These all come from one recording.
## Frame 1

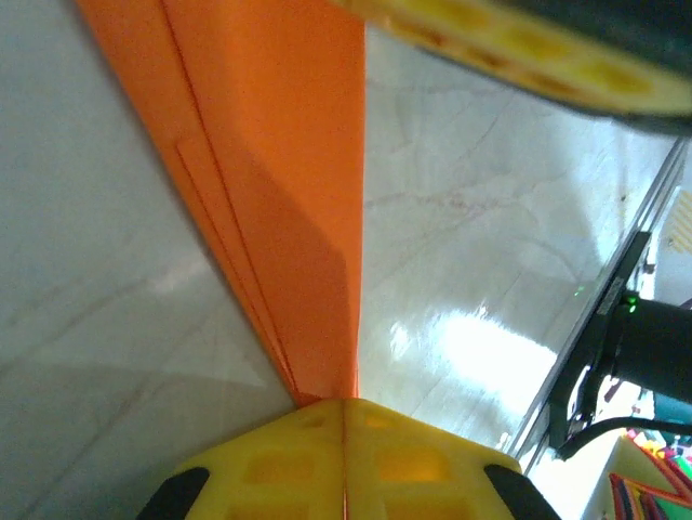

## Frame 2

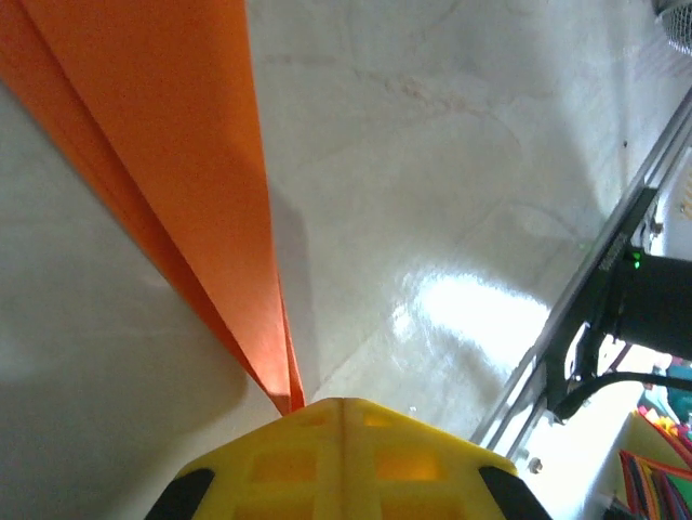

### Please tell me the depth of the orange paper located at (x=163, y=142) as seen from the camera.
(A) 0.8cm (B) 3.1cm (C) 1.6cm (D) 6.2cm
(D)

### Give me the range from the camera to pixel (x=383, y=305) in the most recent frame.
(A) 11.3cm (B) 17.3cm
(A)

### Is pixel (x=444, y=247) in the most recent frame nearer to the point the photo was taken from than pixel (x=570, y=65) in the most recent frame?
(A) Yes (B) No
(A)

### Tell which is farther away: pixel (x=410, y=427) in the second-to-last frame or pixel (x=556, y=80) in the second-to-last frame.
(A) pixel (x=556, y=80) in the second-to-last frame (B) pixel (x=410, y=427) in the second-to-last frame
(B)

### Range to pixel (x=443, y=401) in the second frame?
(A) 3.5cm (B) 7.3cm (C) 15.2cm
(C)

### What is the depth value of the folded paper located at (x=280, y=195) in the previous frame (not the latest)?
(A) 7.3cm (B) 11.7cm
(A)

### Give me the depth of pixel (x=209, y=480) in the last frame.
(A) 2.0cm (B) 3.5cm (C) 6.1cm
(C)

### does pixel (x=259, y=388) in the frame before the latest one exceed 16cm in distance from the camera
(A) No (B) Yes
(A)

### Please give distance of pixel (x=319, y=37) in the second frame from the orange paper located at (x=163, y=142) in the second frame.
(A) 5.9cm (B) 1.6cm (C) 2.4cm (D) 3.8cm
(D)

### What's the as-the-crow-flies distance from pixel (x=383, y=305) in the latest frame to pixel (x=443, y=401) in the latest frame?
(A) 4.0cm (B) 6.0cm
(B)

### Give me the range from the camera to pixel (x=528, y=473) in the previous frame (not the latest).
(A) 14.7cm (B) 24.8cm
(B)

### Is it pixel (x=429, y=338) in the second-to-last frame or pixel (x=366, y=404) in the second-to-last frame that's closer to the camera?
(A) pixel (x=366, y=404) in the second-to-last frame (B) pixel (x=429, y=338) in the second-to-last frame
(A)

